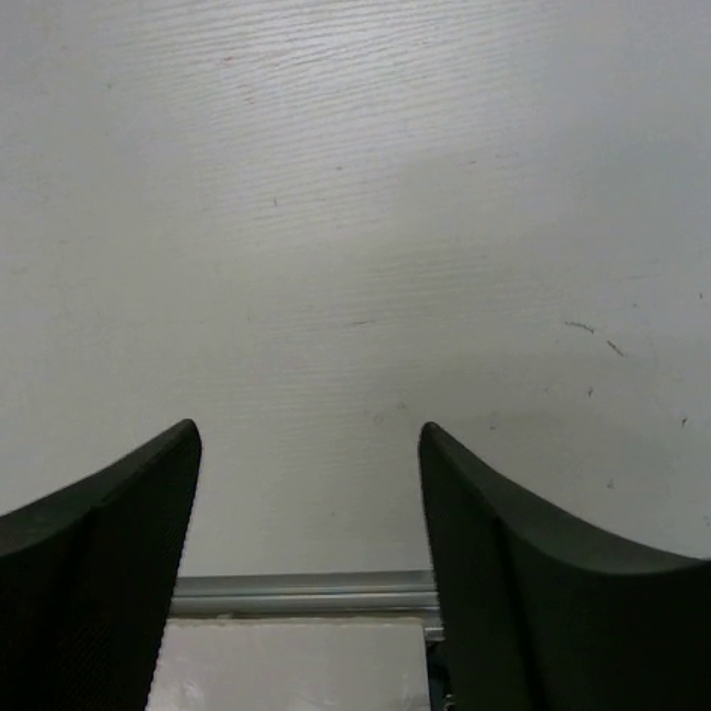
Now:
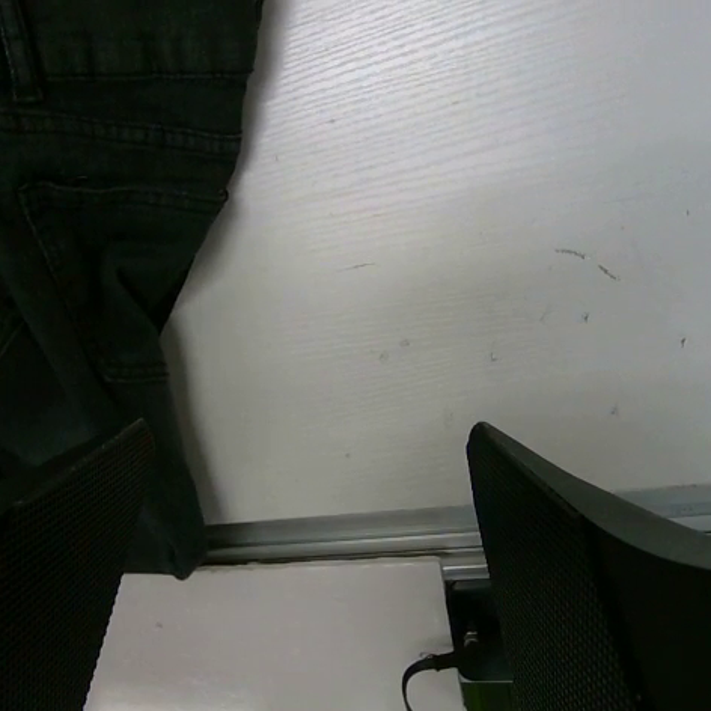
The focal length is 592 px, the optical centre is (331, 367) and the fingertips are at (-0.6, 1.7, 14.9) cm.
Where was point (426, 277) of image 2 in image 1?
[428, 340]
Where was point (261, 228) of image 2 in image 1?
[258, 275]
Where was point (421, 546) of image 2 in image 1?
[402, 602]
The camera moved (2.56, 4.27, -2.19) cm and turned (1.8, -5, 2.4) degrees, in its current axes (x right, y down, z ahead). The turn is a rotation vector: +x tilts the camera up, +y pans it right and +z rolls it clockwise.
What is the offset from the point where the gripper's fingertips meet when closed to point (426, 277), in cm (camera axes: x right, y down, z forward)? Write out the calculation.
In image 1: (428, 340)
Lens distortion: small
With the camera's turn undone = (428, 340) rotated by (-1.8, 5, -2.4) degrees = (481, 353)
Shift in y = 353 − 277 = 76 px
Pixels from centre = 353 − 367 = -14 px
Depth = (focal length × move down − pixels from centre × move ahead) / shift = (592 × 4.27 − (-14) × (-2.19)) / 76 = (2527.84 − 30.66) / 76 = 2497.18 / 76 = 32.9 cm
Right of the camera = (x − centre x) × depth / focal length = (426 − 331) × 32.9 / 592 = 5.3 cm
Down from the camera = (y − centre y) × depth / focal length = (277 − 367) × 32.9 / 592 = -5.0 cm
Offset = (right, down, depth) − fingertips = (5.3, -5.0, 32.9) − (-0.6, 1.7, 14.9) = (5.9, -6.7, 18.0) cm
If I closed now, would that point be between the fingertips? no
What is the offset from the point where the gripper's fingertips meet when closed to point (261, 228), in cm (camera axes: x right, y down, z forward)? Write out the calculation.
In image 1: (258, 275)
Lens distortion: small
With the camera's turn undone = (258, 275) rotated by (-1.8, 5, -2.4) degrees = (307, 297)
Shift in y = 297 − 228 = 69 px
Pixels from centre = 297 − 367 = -70 px
Depth = (focal length × move down − pixels from centre × move ahead) / shift = (592 × 4.27 − (-70) × (-2.19)) / 69 = (2527.84 − 153.3) / 69 = 2374.54 / 69 = 34.4 cm
Right of the camera = (x − centre x) × depth / focal length = (261 − 331) × 34.4 / 592 = -4.1 cm
Down from the camera = (y − centre y) × depth / focal length = (228 − 367) × 34.4 / 592 = -8.1 cm
Offset = (right, down, depth) − fingertips = (-4.1, -8.1, 34.4) − (-0.6, 1.7, 14.9) = (-3.5, -9.8, 19.5) cm
If I closed now, would that point be between the fingertips? no
